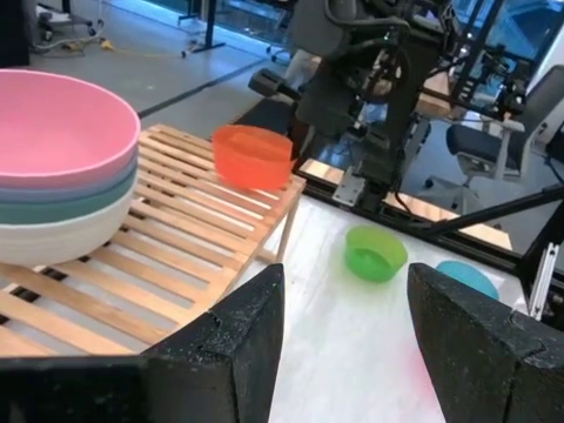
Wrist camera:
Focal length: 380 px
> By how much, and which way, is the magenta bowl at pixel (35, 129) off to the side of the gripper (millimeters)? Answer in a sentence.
To be in line with the magenta bowl at pixel (35, 129), the fingertips should slide 253 millimetres to the left.
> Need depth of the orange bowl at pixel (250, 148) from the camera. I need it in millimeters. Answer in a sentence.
Relative to the camera, the orange bowl at pixel (250, 148) sits at a depth of 519 millimetres.
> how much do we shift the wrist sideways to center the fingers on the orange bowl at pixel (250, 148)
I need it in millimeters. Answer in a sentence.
The arm's lateral step to align the jaws with the orange bowl at pixel (250, 148) is 96 millimetres to the left.
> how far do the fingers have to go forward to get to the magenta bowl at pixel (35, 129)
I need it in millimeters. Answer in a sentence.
Depth-wise, along the approach, the magenta bowl at pixel (35, 129) lies in front of the fingers by 238 millimetres.
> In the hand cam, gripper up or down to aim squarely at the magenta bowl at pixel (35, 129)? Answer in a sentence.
For pointing at the magenta bowl at pixel (35, 129), the required shift in the wrist image is up.
